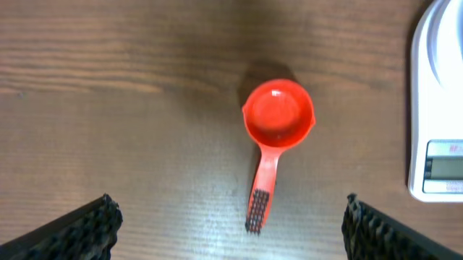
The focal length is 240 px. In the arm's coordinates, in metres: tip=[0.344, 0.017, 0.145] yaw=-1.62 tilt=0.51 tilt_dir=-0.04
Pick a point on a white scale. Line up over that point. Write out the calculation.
White scale: at (436, 165)
Going straight down, the gripper lands at: (233, 169)
Gap right in the image ≈ 0.197 m
Gap up in the image ≈ 0.007 m
Image right, in the arm's axes = (cos(yaw), sin(yaw)) = (cos(-1.62), sin(-1.62)) = (-0.049, -0.999)
Image up, in the arm's axes = (-sin(yaw), cos(yaw)) = (0.999, -0.049)
Move = gap right × image right + gap up × image up = 0.197 × (-0.049, -0.999) + 0.007 × (0.999, -0.049) = (-0.003, -0.197) m
Target = tip + move = (0.344, 0.017) + (-0.003, -0.197) = (0.341, -0.180) m
Length of the move = √((-0.003)² + (-0.197)²) = 0.197 m
Lined up before the move (within 0.02 m)? 0.197 ≥ 0.02, so no
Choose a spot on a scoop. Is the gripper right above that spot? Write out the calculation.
Scoop: at (278, 115)
Going straight down, the gripper lands at: (233, 169)
Gap right in the image ≈ 0.047 m
Gap up in the image ≈ 0.055 m
Image right, in the arm's axes = (cos(yaw), sin(yaw)) = (cos(-1.62), sin(-1.62)) = (-0.049, -0.999)
Image up, in the arm's axes = (-sin(yaw), cos(yaw)) = (0.999, -0.049)
Move = gap right × image right + gap up × image up = 0.047 × (-0.049, -0.999) + 0.055 × (0.999, -0.049) = (0.053, -0.050) m
Target = tip + move = (0.344, 0.017) + (0.053, -0.050) = (0.397, -0.033) m
Length of the move = √(0.053² + (-0.050)²) = 0.073 m
Lined up (within 0.02 m)? 0.073 ≥ 0.02, so no
